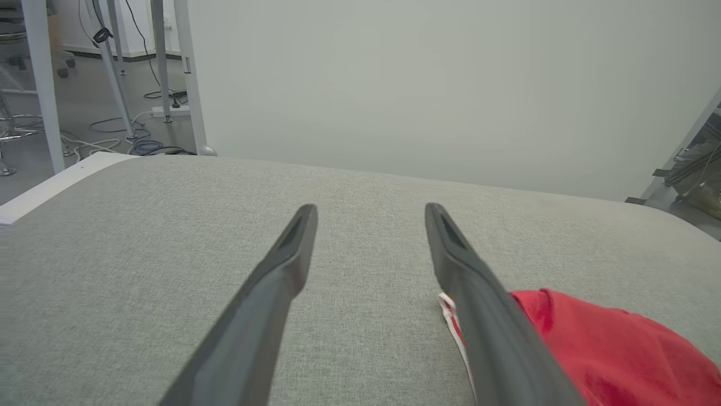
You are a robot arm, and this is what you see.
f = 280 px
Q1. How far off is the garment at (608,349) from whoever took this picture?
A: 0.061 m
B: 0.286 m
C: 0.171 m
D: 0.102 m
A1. C: 0.171 m

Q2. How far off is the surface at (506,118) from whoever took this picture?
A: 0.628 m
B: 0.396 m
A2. A: 0.628 m

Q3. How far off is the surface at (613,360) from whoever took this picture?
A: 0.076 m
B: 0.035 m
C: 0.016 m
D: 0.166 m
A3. D: 0.166 m

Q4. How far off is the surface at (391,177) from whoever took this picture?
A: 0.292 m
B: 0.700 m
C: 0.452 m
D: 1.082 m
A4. C: 0.452 m

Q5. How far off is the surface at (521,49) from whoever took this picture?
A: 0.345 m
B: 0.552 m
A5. B: 0.552 m

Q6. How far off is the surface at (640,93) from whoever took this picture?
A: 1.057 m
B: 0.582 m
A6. B: 0.582 m

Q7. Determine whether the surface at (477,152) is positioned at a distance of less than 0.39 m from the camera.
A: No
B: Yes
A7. A: No

